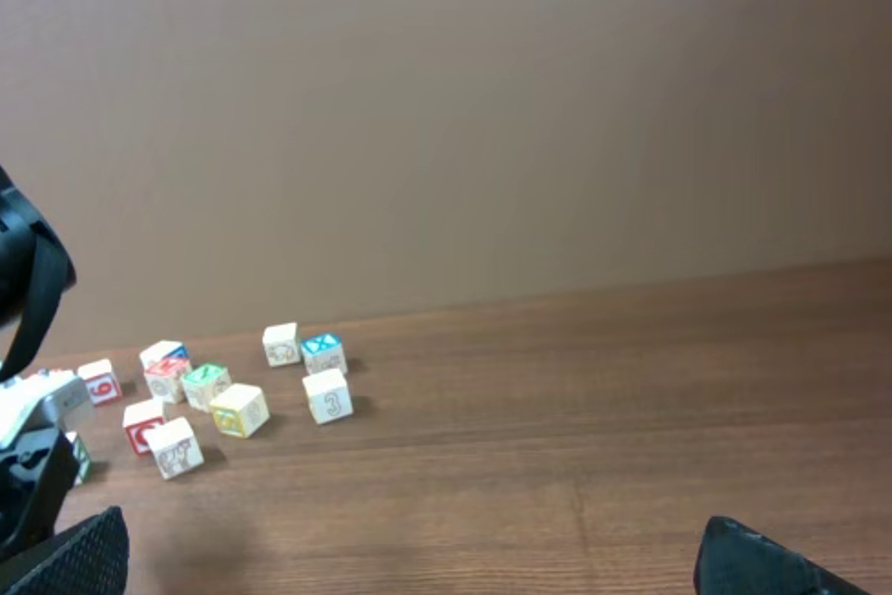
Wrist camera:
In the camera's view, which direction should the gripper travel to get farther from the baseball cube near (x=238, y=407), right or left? right
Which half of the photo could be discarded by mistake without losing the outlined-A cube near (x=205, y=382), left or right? right
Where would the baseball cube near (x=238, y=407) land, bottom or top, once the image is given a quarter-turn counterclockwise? bottom
